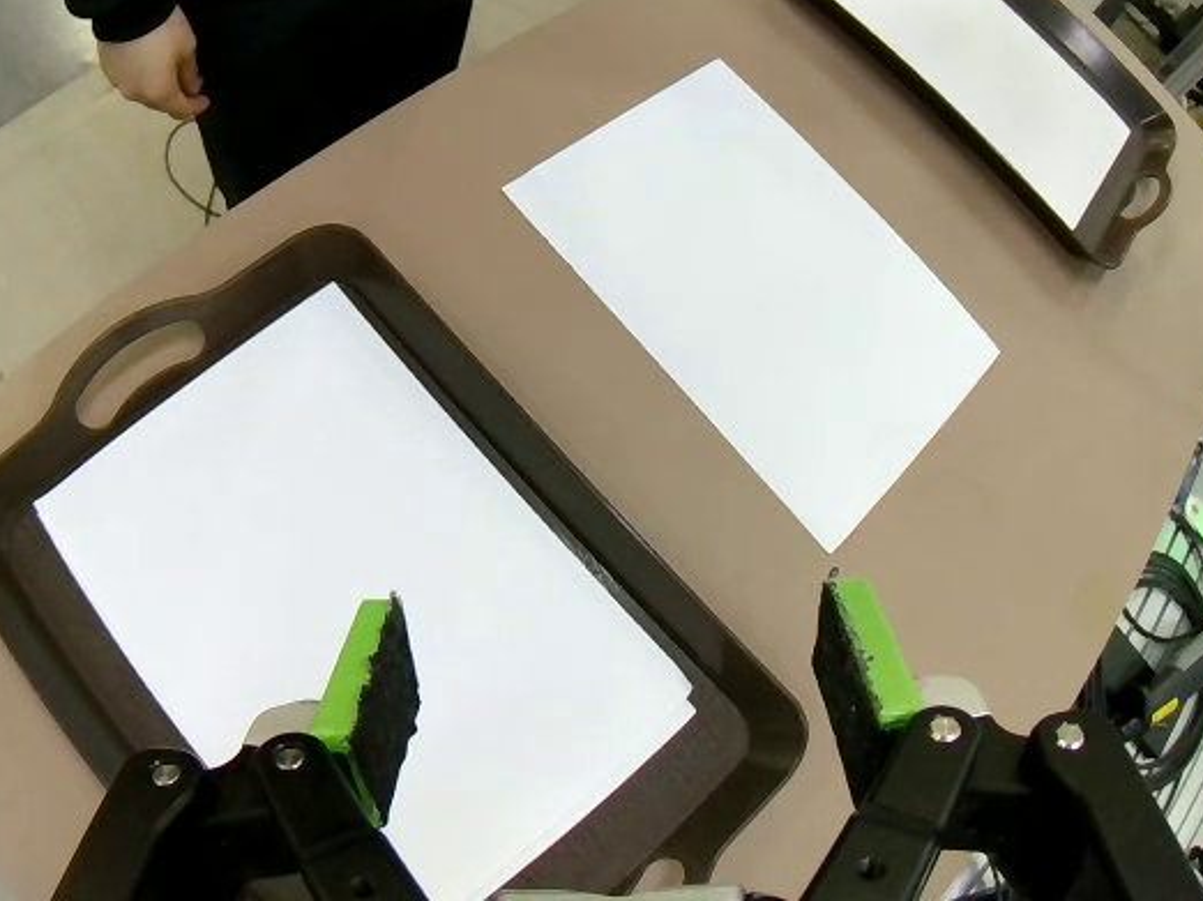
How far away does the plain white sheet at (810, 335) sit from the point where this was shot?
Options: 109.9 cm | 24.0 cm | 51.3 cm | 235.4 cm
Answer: 51.3 cm
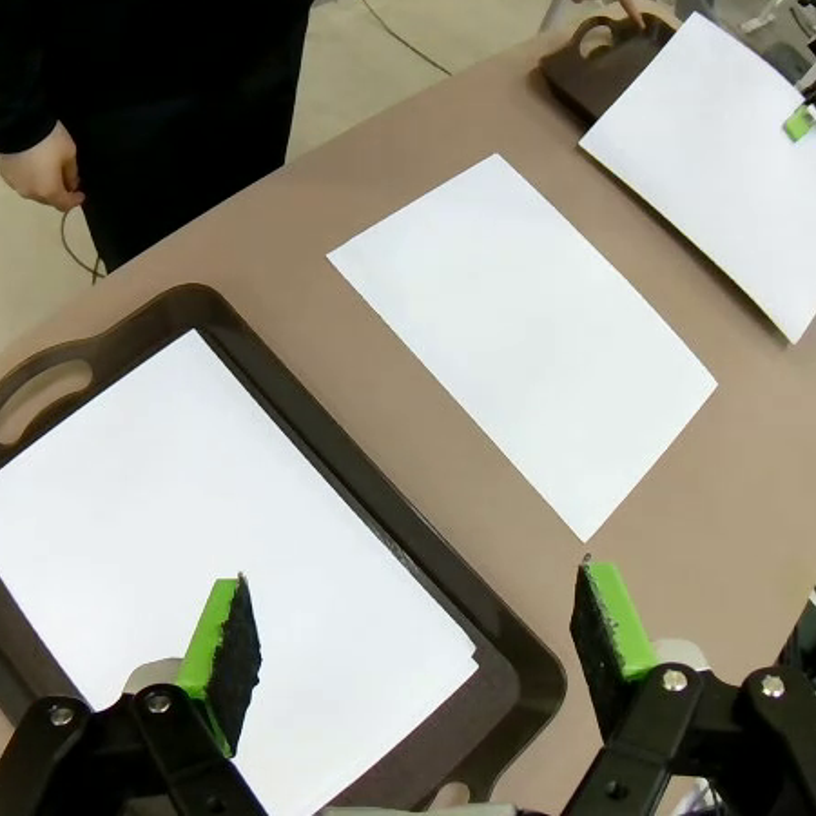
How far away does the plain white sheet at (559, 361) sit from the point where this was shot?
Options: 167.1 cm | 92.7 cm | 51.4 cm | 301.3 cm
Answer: 51.4 cm
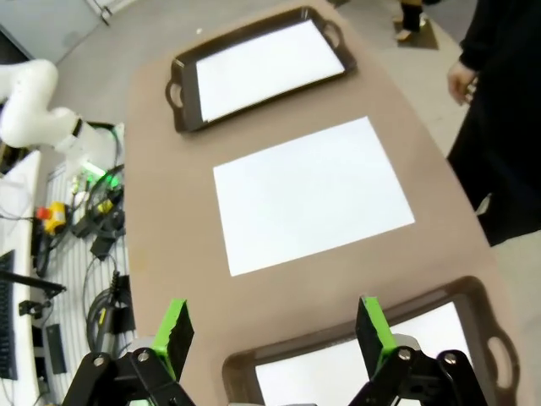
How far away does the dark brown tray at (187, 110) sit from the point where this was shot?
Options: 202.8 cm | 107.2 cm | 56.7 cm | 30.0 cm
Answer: 56.7 cm
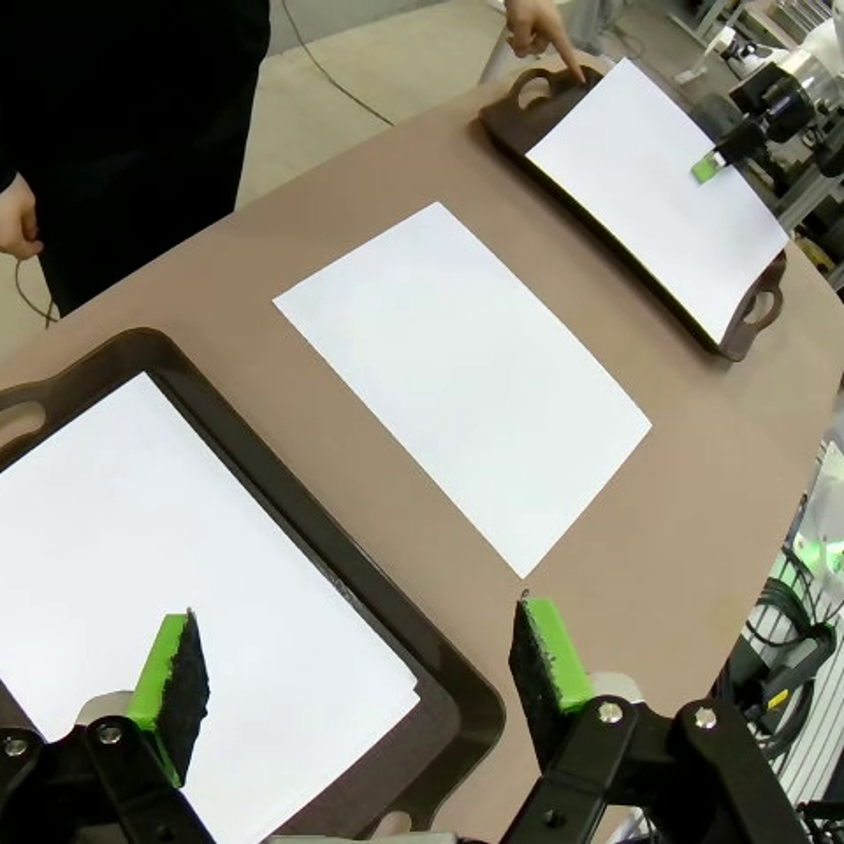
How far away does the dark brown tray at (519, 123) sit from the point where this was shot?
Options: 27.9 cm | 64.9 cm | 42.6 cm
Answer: 64.9 cm
